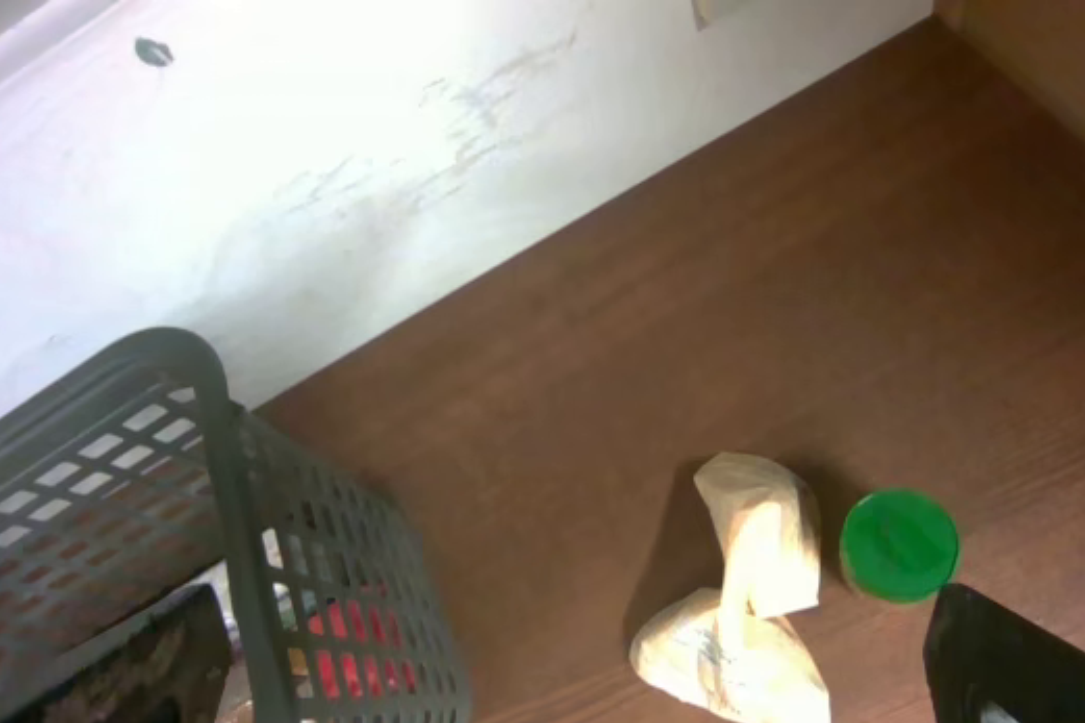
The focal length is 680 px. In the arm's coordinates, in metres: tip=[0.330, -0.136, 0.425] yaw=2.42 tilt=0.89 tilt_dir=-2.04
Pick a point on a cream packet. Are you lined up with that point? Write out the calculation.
Cream packet: pixel (738, 601)
Spot straight below the gripper: (766, 666)
Gap right in the image ≈ -0.013 m
Gap up in the image ≈ 0.039 m
Image right, in the arm's axes = (cos(yaw), sin(yaw)) = (cos(2.42), sin(2.42)) = (-0.751, 0.661)
Image up, in the arm's axes = (-sin(yaw), cos(yaw)) = (-0.661, -0.751)
Move = gap right * image right + gap up * image up = -0.013 * (-0.751, 0.661) + 0.039 * (-0.661, -0.751) = (-0.016, -0.038) m
Target = tip + move = (0.330, -0.136) + (-0.016, -0.038) = (0.314, -0.174) m
Distance to move = sqrt((-0.016)^2 + (-0.038)^2) = 0.041 m
Lined up (within 0.02 m)? 0.041 >= 0.02, so no
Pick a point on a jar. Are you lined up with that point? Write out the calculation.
Jar: pixel (898, 546)
Spot straight below the gripper: (766, 666)
Gap right in the image ≈ 0.087 m
Gap up in the image ≈ 0.066 m
Image right, in the arm's axes = (cos(yaw), sin(yaw)) = (cos(2.42), sin(2.42)) = (-0.751, 0.661)
Image up, in the arm's axes = (-sin(yaw), cos(yaw)) = (-0.661, -0.751)
Move = gap right * image right + gap up * image up = 0.087 * (-0.751, 0.661) + 0.066 * (-0.661, -0.751) = (-0.109, 0.008) m
Target = tip + move = (0.330, -0.136) + (-0.109, 0.008) = (0.221, -0.128) m
Distance to move = sqrt((-0.109)^2 + 0.008^2) = 0.109 m
Lined up (within 0.02 m)? 0.109 >= 0.02, so no
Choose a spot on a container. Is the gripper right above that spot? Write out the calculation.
Container: pixel (319, 542)
Spot straight below the gripper: (766, 666)
Gap right in the image ≈ -0.247 m
Gap up in the image ≈ 0.066 m
Image right, in the arm's axes = (cos(yaw), sin(yaw)) = (cos(2.42), sin(2.42)) = (-0.751, 0.661)
Image up, in the arm's axes = (-sin(yaw), cos(yaw)) = (-0.661, -0.751)
Move = gap right * image right + gap up * image up = -0.247 * (-0.751, 0.661) + 0.066 * (-0.661, -0.751) = (0.142, -0.213) m
Target = tip + move = (0.330, -0.136) + (0.142, -0.213) = (0.472, -0.349) m
Distance to move = sqrt(0.142^2 + (-0.213)^2) = 0.256 m
Lined up (within 0.02 m)? 0.256 >= 0.02, so no
